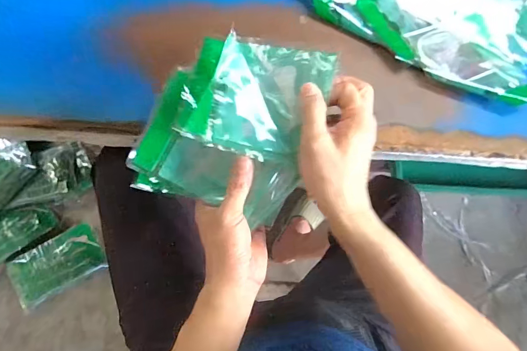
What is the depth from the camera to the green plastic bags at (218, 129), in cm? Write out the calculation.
Edges: (316, 51), (251, 230)
True size across the view ≈ 19.0 cm
Size in the image = √((316 - 251)² + (230 - 51)²) = 190 px
Focal length ≈ 360 px
Distance = focal length · true size / size in the image = 360 · 19.0 / 190 = 36.0 cm
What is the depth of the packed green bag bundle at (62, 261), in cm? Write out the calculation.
Edges: (13, 288), (98, 241)
True size across the view ≈ 29.1 cm
Size in the image = √((98 - 13)² + (288 - 241)²) = 97 px
Distance = focal length · true size / size in the image = 360 · 29.1 / 97 = 108.0 cm
